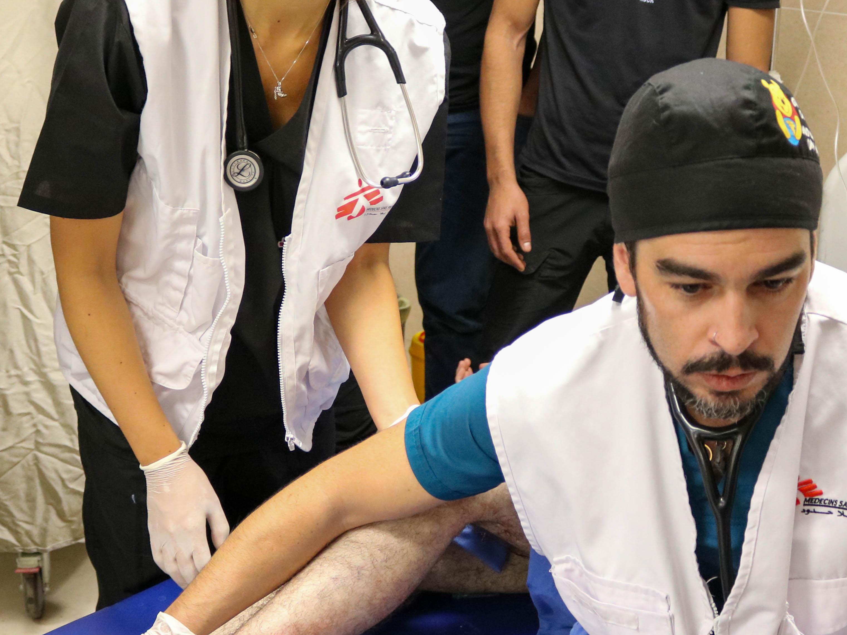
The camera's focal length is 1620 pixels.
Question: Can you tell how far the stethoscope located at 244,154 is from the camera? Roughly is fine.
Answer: about 6 ft

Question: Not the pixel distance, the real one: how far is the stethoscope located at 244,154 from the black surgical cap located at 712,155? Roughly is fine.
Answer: about 2 ft

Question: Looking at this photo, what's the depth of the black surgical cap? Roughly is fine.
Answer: about 4 ft

